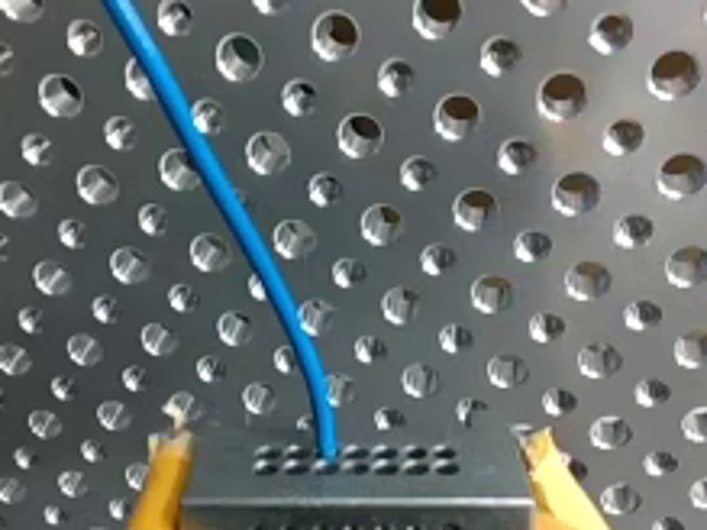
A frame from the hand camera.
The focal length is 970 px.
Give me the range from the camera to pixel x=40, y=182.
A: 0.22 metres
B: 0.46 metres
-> A
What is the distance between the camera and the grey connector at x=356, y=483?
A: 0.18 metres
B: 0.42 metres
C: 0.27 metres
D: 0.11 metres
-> D
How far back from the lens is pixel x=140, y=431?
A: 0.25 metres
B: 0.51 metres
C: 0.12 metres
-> A
